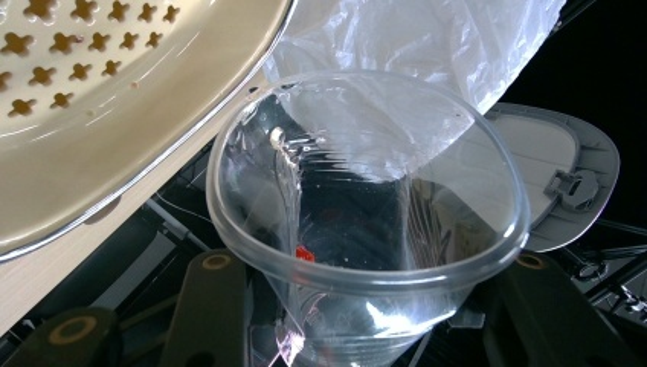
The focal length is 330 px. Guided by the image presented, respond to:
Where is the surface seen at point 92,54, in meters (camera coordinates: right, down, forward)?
(-0.141, -0.079, 0.201)

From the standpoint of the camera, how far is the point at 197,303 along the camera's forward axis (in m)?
0.06

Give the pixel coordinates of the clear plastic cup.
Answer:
[366,222]

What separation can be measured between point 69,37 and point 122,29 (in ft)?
0.11

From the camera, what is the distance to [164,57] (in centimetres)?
24.9

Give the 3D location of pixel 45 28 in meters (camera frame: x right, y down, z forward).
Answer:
(-0.143, -0.080, 0.170)

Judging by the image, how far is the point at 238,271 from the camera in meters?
0.07

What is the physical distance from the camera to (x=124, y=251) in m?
1.00

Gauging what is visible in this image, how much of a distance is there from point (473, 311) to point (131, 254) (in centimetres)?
112.5

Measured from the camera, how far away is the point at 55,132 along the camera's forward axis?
0.21 metres

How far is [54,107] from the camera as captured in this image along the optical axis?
0.20m

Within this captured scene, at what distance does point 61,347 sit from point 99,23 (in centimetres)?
20.4

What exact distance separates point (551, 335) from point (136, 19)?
0.843ft

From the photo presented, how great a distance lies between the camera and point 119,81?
0.23 m

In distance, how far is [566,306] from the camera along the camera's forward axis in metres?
0.06
